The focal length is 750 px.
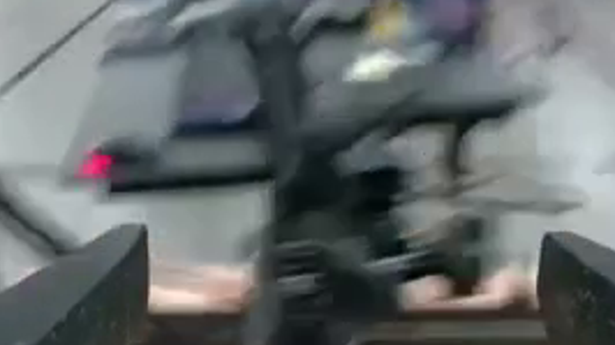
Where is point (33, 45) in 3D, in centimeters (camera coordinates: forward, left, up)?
(475.6, 177.6, 82.3)

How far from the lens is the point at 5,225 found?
2.606 feet

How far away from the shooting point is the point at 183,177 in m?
1.167

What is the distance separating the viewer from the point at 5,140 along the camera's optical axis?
138.81 inches

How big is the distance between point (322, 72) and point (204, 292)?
512 millimetres

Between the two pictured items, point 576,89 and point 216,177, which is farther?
point 576,89

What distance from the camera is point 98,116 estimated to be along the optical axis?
132.3 cm

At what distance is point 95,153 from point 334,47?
0.522 m

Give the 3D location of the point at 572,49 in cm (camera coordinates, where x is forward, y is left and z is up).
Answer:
(482.5, -168.3, 78.6)

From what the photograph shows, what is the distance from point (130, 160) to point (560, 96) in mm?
3322

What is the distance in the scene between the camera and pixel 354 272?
1.874 ft

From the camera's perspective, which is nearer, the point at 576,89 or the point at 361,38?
the point at 361,38

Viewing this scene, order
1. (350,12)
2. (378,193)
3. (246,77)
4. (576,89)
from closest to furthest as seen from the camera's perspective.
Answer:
1. (378,193)
2. (246,77)
3. (350,12)
4. (576,89)

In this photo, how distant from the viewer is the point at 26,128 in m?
3.639

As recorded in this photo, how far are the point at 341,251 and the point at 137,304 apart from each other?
0.473m

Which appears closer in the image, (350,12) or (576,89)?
(350,12)

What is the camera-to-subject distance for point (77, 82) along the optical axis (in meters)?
4.206

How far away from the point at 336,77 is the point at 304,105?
1.867ft

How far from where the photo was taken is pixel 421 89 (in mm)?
1240

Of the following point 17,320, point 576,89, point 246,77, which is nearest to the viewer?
point 17,320

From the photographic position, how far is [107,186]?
45.30 inches

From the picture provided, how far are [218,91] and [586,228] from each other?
1.863 meters

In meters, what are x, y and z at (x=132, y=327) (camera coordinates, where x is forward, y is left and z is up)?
(0.100, 0.023, -0.020)
